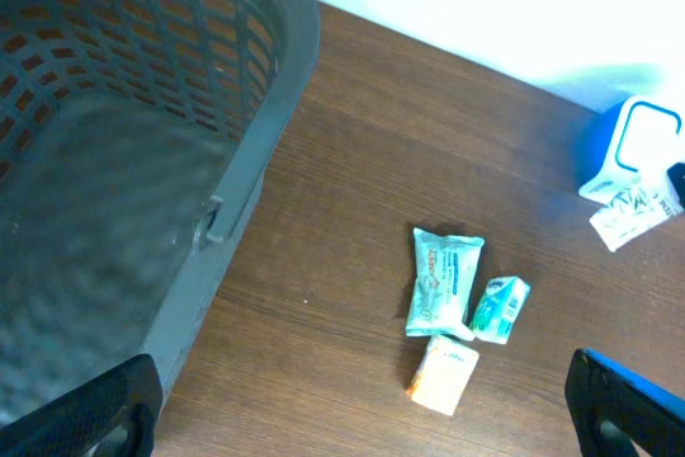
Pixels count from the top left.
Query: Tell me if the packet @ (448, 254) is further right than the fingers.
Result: Yep.
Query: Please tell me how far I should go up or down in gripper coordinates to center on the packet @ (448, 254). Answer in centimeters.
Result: Move the gripper 17.0 cm down.
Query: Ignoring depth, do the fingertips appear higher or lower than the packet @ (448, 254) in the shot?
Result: The fingertips are lower in the shot.
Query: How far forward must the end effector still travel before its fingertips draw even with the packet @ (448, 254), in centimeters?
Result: 35.8 cm from the fingertips.
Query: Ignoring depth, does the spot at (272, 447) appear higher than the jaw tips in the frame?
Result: Nope.
